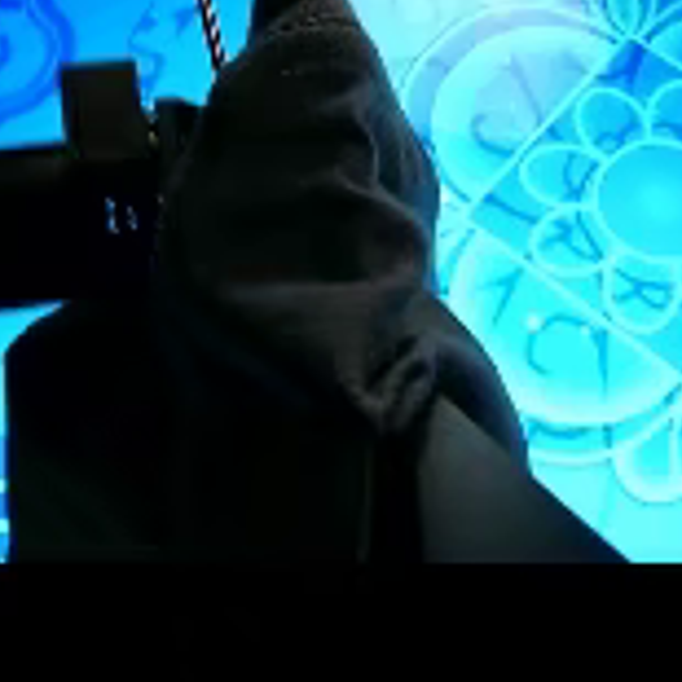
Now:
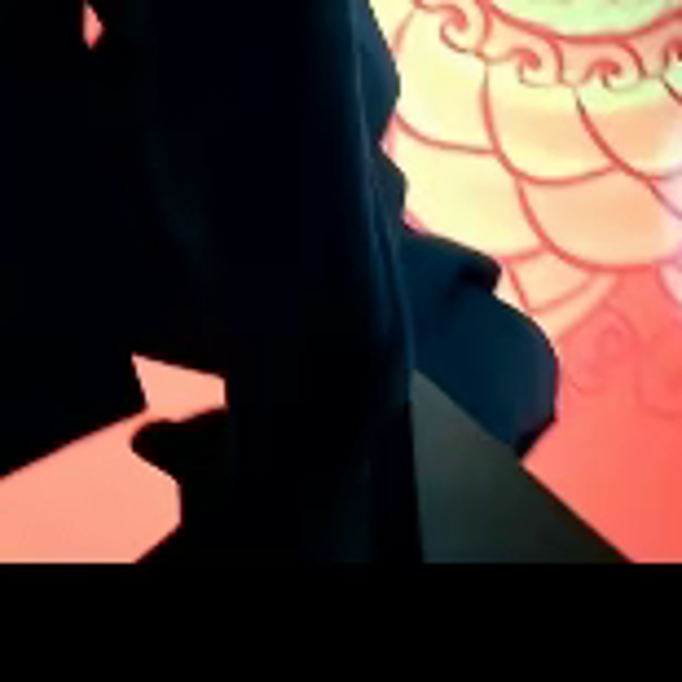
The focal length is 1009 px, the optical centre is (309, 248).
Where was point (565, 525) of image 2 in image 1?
on the gripper
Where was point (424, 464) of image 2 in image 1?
on the gripper
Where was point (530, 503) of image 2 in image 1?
on the gripper
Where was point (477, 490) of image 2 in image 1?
on the gripper
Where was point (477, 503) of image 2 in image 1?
on the gripper
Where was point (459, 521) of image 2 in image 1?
on the gripper
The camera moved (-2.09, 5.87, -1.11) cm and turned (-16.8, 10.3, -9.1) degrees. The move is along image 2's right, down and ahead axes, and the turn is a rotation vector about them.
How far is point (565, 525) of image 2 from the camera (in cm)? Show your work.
In image 1: it moves with the camera, so can't triangulate
Depth ≈ 11.4 cm
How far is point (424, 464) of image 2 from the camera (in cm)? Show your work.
In image 1: it moves with the camera, so can't triangulate
Depth ≈ 12.9 cm
